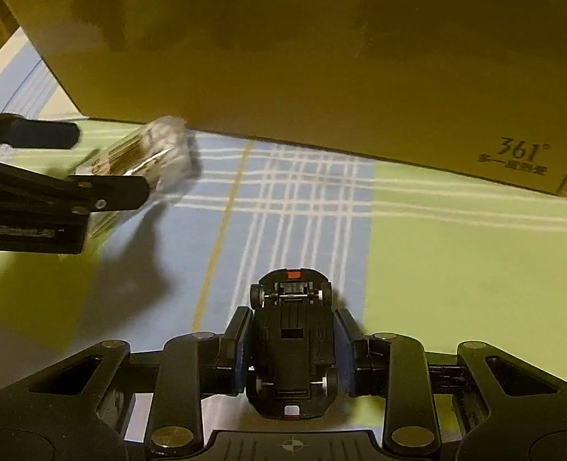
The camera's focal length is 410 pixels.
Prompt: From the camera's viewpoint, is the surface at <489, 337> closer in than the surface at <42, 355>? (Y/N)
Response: Y

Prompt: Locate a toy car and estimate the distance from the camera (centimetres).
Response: <291, 343>, 13.2 cm

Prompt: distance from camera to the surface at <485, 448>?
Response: 5.1 cm

